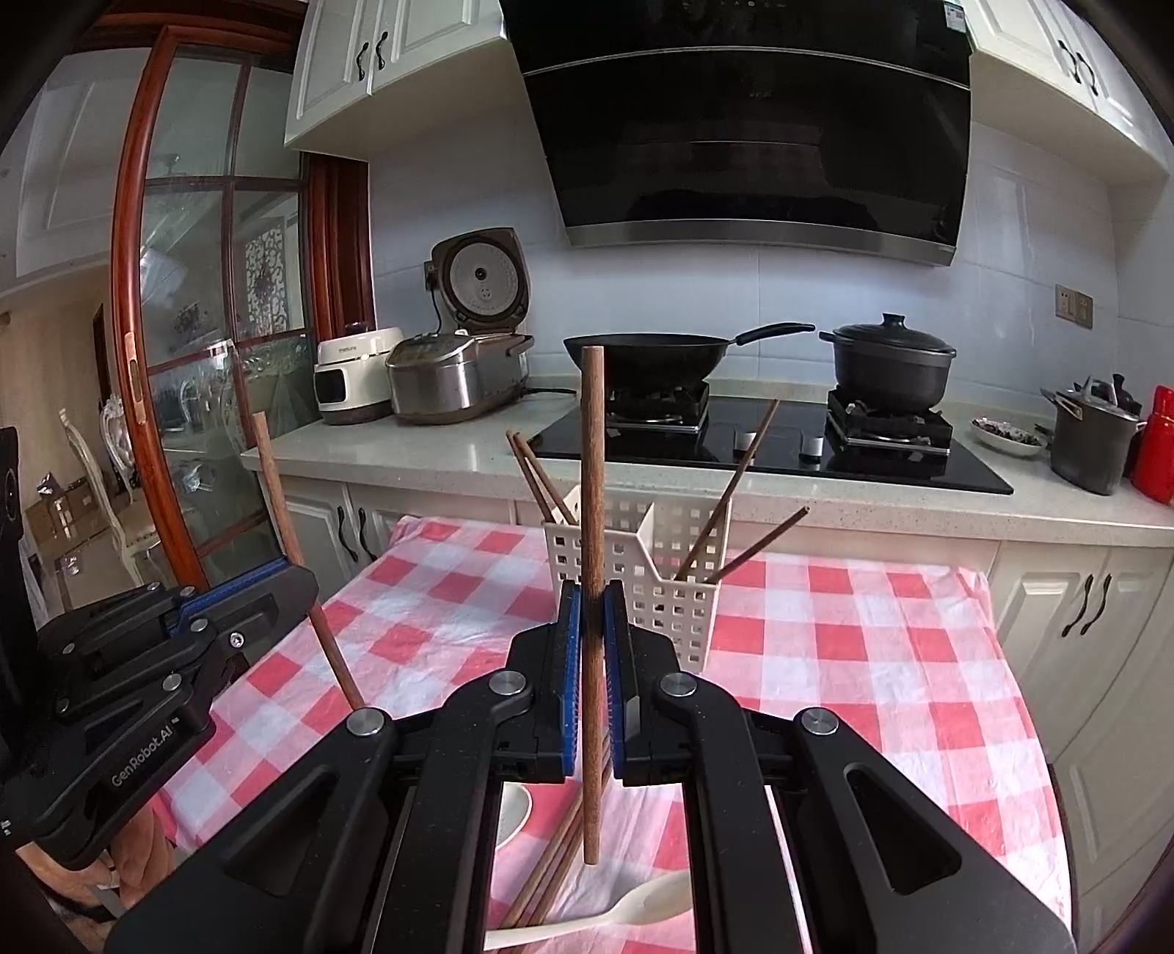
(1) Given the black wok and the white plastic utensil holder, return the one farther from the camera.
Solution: The black wok.
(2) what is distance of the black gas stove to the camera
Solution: 27.4 inches.
